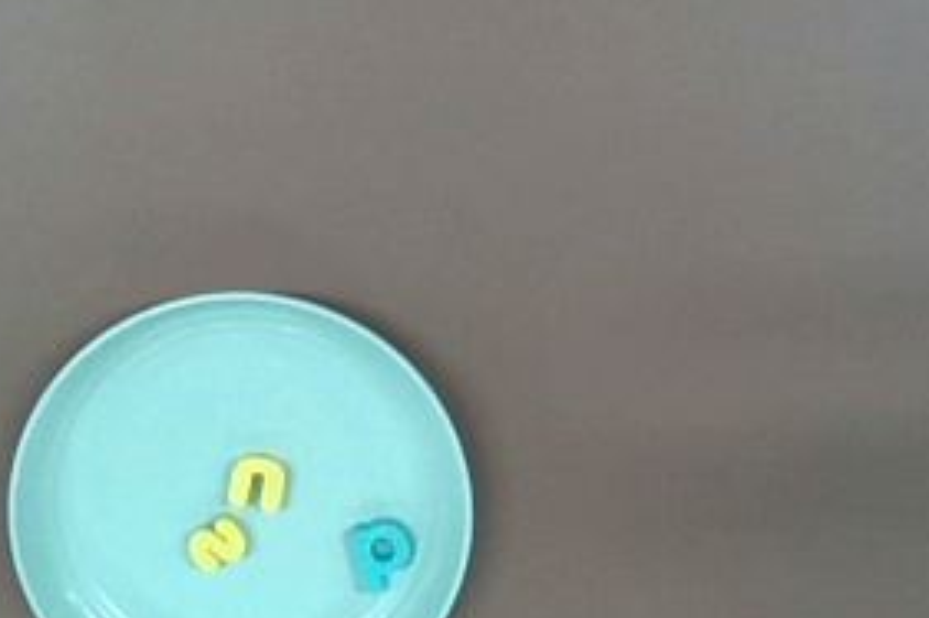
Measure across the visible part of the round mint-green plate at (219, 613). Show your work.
Actual span ≈ 19.6 cm
Edges: (11, 512), (471, 512)
Span in the image = 471 - 11 = 460 px
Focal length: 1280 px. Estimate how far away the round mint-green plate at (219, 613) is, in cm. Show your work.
Distance from the camera = focal length * actual span / span in the image = 1280 * 19.6 / 460 = 54.5 cm
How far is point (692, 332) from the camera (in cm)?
56.7
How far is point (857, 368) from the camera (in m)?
0.572
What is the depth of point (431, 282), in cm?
56.0
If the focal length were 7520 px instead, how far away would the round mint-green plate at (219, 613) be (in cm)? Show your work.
Distance from the camera = focal length * actual span / span in the image = 7520 * 19.6 / 460 = 320.4 cm
